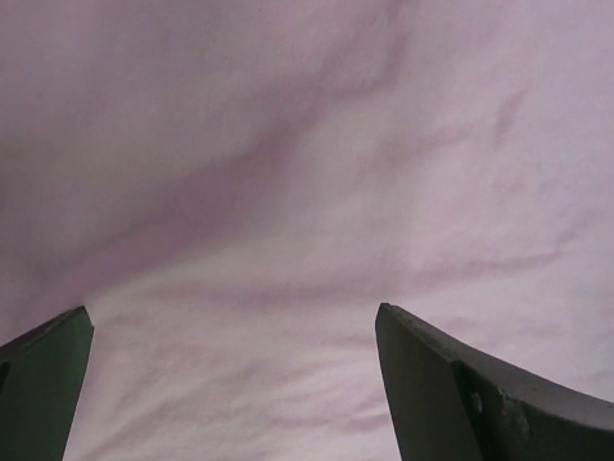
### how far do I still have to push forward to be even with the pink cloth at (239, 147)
Looks like 0.047 m.

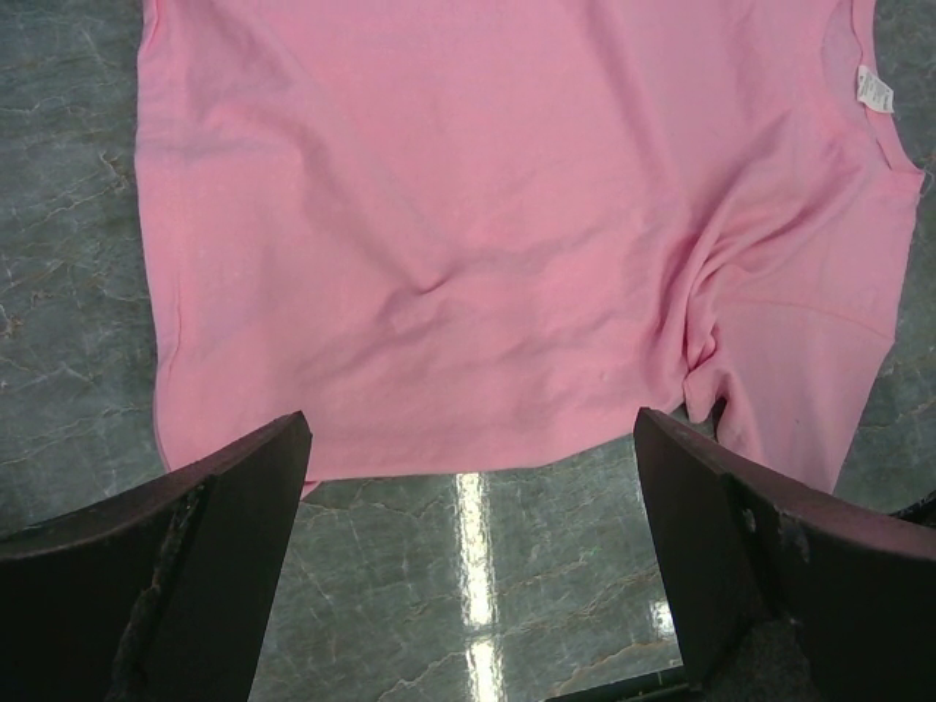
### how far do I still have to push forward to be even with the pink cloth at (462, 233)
Looks like 0.198 m.

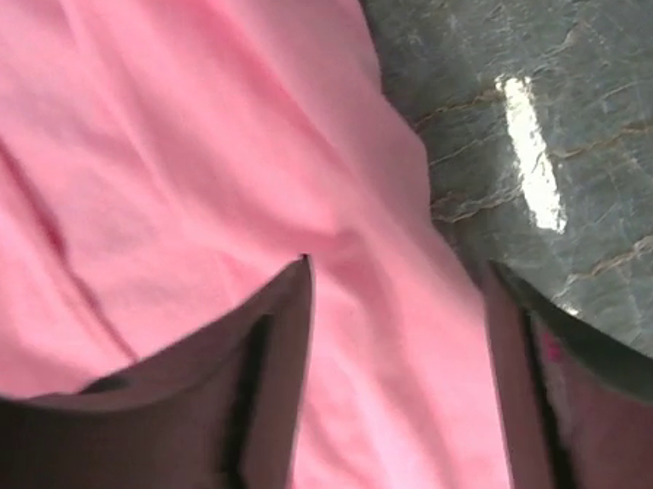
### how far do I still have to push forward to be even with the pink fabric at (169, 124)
Looks like 0.041 m.

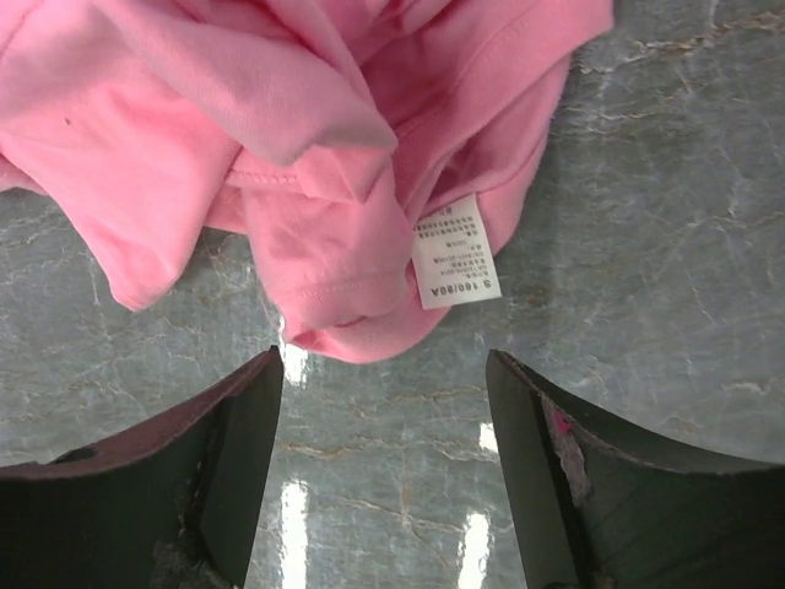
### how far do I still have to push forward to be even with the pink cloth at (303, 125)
Looks like 0.008 m.

